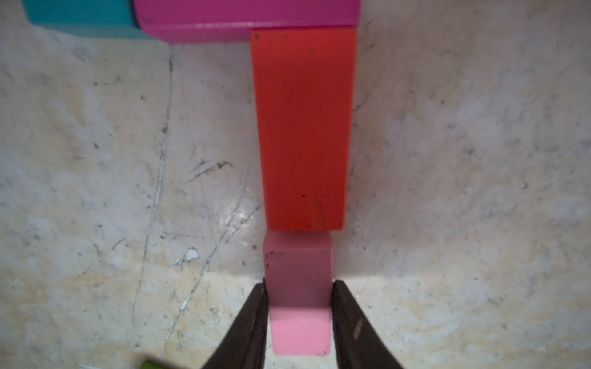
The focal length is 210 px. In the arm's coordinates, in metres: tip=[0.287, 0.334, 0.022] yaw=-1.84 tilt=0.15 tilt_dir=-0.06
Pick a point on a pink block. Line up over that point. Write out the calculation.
Pink block: pixel (298, 252)
Spot straight below the gripper: (297, 300)
Error right in the picture ≈ 0.001 m
Error up in the picture ≈ 0.028 m
Picture right, in the arm's axes = (cos(yaw), sin(yaw)) = (cos(-1.84), sin(-1.84)) = (-0.266, -0.964)
Picture up, in the arm's axes = (-sin(yaw), cos(yaw)) = (0.964, -0.266)
Move = error right × picture right + error up × picture up = 0.001 × (-0.266, -0.964) + 0.028 × (0.964, -0.266) = (0.027, -0.008) m
New position = tip + move = (0.287, 0.334) + (0.027, -0.008) = (0.314, 0.326) m
Distance to move = √(0.027² + (-0.008)²) = 0.028 m
Already lined up (within 0.02 m)? 0.028 ≥ 0.02, so no
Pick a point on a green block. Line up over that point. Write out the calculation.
Green block: pixel (89, 18)
Spot straight below the gripper: (297, 300)
Error right in the picture ≈ -0.061 m
Error up in the picture ≈ 0.100 m
Picture right, in the arm's axes = (cos(yaw), sin(yaw)) = (cos(-1.84), sin(-1.84)) = (-0.266, -0.964)
Picture up, in the arm's axes = (-sin(yaw), cos(yaw)) = (0.964, -0.266)
Move = error right × picture right + error up × picture up = -0.061 × (-0.266, -0.964) + 0.100 × (0.964, -0.266) = (0.113, 0.032) m
New position = tip + move = (0.287, 0.334) + (0.113, 0.032) = (0.400, 0.366) m
Distance to move = √(0.113² + 0.032²) = 0.117 m
Already lined up (within 0.02 m)? 0.117 ≥ 0.02, so no
